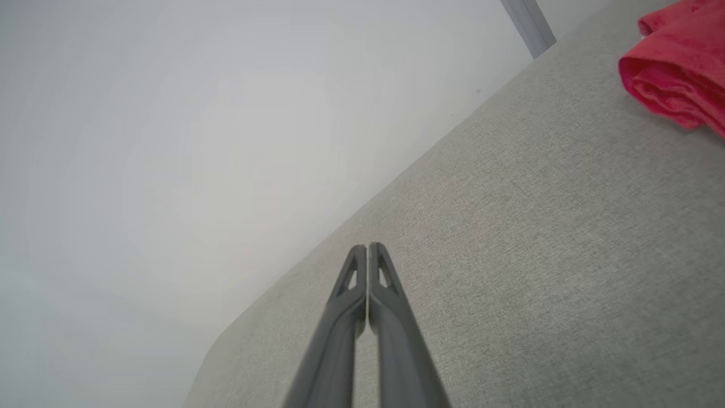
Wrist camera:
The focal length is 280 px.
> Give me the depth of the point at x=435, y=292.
That's 0.227m.
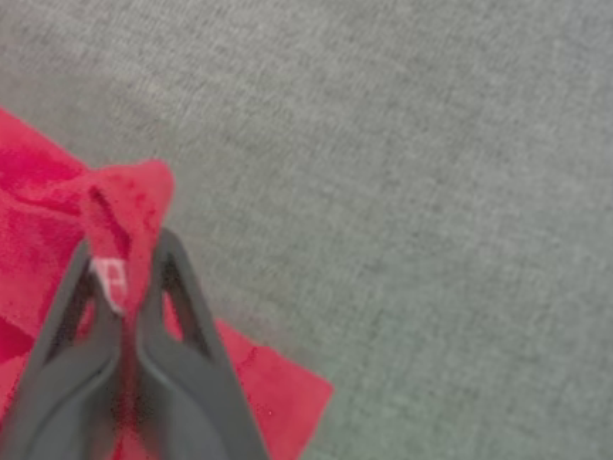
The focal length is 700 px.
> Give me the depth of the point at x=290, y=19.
That's 0.183m.
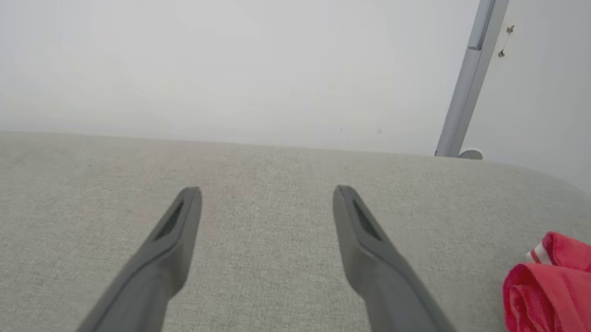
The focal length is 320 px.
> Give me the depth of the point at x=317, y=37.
That's 0.504m.
